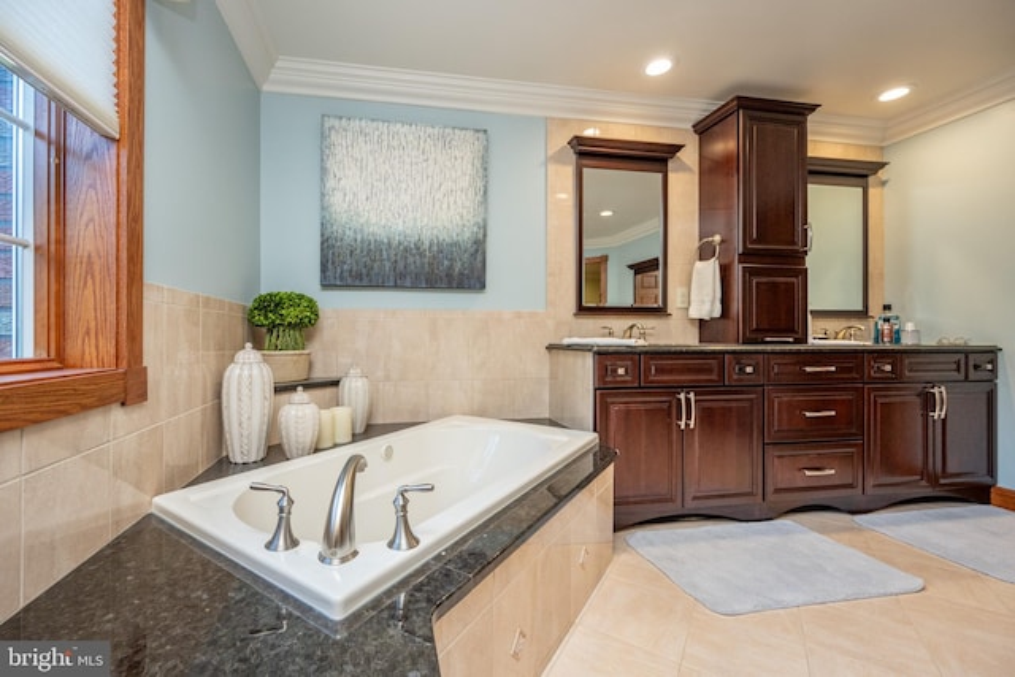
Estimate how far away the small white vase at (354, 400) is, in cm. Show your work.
Edges: (354, 366), (354, 435)
True size ≈ 33.6 cm
Size in pixels = 435 - 366 = 69 px
Focal length ≈ 460 px
Depth = focal length × true size / size in pixels = 460 × 33.6 / 69 = 224.0 cm
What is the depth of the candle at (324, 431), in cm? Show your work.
Edges: (326, 408), (324, 449)
True size ≈ 17.5 cm
Size in pixels = √((326 - 324)² + (449 - 408)²) = 41 px
Depth = focal length × true size / size in pixels = 460 × 17.5 / 41 = 196.3 cm
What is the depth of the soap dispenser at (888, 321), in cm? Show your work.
Edges: (887, 303), (887, 344)
True size ≈ 26.8 cm
Size in pixels = 344 - 303 = 41 px
Depth = focal length × true size / size in pixels = 460 × 26.8 / 41 = 300.7 cm
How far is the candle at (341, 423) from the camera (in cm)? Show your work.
Edges: (341, 405), (343, 444)
True size ≈ 16.9 cm
Size in pixels = √((343 - 341)² + (444 - 405)²) = 39 px
Depth = focal length × true size / size in pixels = 460 × 16.9 / 39 = 199.3 cm
